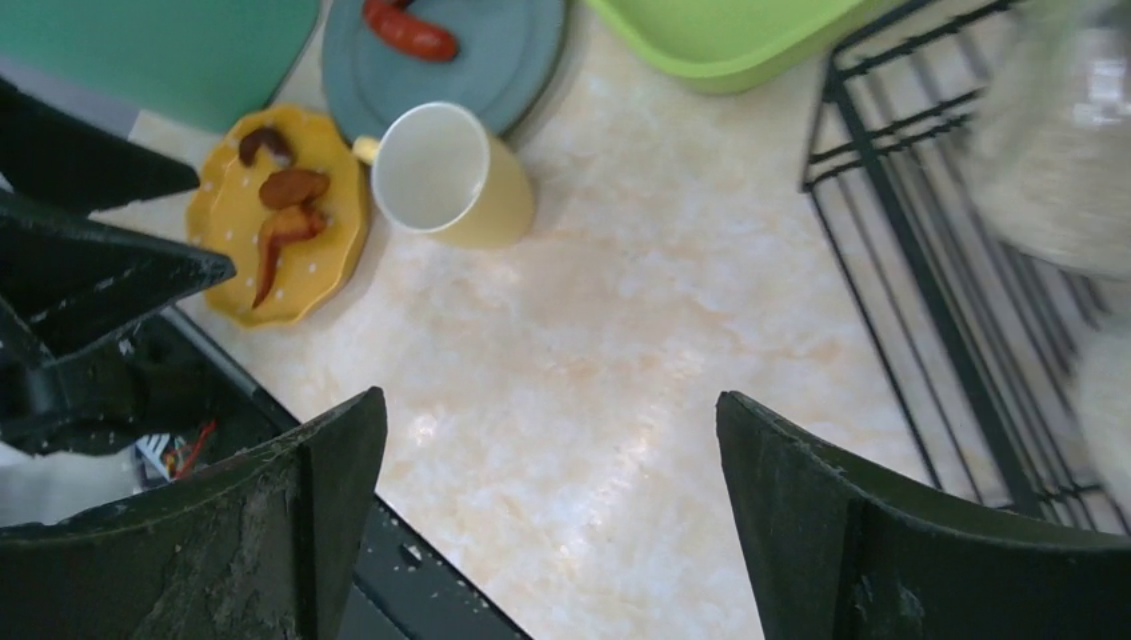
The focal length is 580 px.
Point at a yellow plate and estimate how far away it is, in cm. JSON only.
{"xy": [226, 214], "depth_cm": 52.5}
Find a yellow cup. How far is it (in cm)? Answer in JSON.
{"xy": [450, 183], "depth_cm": 41.4}
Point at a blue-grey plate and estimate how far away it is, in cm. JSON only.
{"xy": [508, 32], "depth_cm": 44.4}
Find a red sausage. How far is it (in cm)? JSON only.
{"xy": [414, 36], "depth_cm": 44.2}
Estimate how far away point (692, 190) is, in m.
0.40
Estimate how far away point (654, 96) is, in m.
0.41
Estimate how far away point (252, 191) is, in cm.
51.7
